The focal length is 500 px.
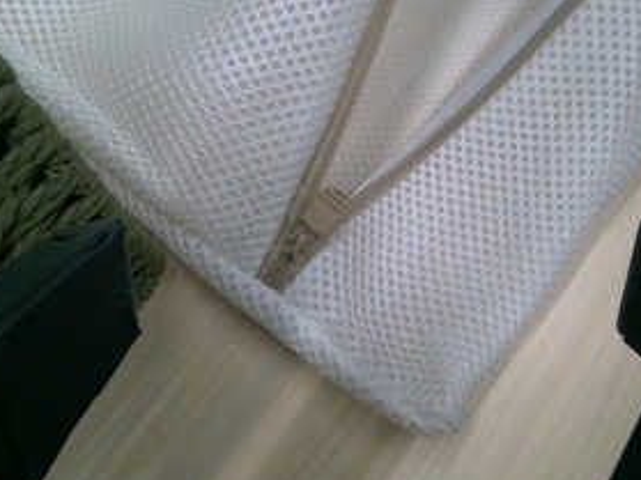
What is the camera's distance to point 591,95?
0.602ft

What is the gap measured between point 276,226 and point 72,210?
7.7 centimetres

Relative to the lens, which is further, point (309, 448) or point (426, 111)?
point (426, 111)

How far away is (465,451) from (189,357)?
0.10 meters

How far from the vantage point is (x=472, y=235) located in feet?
0.61

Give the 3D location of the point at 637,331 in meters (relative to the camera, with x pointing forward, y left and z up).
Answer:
(0.085, -0.056, -0.016)

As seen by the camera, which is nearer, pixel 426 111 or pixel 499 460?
pixel 499 460

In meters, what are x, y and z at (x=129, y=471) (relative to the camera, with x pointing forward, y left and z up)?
(0.160, 0.060, -0.073)

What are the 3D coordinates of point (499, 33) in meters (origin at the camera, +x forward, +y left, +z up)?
(0.207, -0.076, 0.088)

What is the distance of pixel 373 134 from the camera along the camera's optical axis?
0.632 feet

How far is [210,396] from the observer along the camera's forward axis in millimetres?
168

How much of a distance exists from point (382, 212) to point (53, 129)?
0.12 m

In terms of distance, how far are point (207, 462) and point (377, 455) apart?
0.180ft

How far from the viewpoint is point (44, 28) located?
0.20 metres

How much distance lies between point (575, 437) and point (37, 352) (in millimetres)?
167

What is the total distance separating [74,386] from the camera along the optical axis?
7.4cm

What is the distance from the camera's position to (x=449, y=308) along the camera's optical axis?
178mm

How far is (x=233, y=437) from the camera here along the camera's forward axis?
164 millimetres

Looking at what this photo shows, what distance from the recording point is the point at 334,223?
0.18m

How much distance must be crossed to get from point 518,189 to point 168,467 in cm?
15.6

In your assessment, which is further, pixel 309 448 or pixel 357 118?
pixel 357 118
